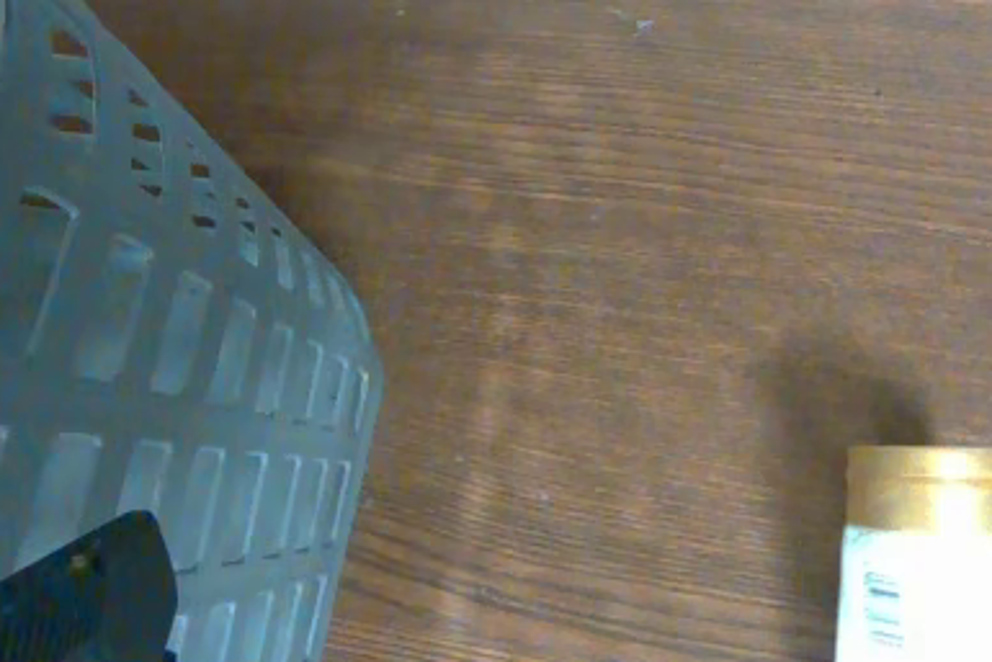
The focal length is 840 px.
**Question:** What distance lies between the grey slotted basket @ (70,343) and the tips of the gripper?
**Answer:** around 107 millimeters

